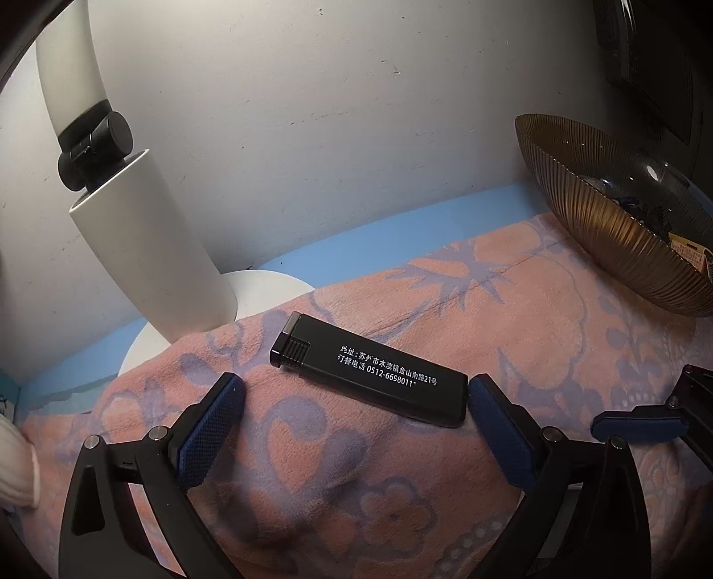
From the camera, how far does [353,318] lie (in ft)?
0.398

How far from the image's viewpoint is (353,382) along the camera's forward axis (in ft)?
0.292

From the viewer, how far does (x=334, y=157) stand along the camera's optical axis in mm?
236

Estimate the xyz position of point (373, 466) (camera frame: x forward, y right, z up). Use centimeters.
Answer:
(8.1, 0.7, -5.7)

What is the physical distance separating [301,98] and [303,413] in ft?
0.768

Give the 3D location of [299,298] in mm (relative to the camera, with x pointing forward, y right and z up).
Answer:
(129, -25, 1)

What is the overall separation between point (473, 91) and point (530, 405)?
0.310 m

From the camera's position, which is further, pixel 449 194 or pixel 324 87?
pixel 449 194

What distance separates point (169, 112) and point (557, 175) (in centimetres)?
28.6

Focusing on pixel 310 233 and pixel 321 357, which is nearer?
pixel 321 357

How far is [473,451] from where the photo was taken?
0.262 feet

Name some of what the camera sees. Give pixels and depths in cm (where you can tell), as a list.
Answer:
- salmon-pink towel cloth [446, 312]: 11.8 cm
- ribbed amber glass bowl [614, 231]
- slim black plastic lighter [370, 377]: 9.1 cm
- white cylindrical lamp [147, 250]

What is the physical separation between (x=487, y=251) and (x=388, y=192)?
0.168 m

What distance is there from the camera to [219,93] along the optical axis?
0.154 metres

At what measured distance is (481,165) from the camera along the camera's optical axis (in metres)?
0.290

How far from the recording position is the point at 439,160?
27.0 cm

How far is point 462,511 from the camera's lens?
0.067 m

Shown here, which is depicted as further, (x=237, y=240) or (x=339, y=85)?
(x=237, y=240)
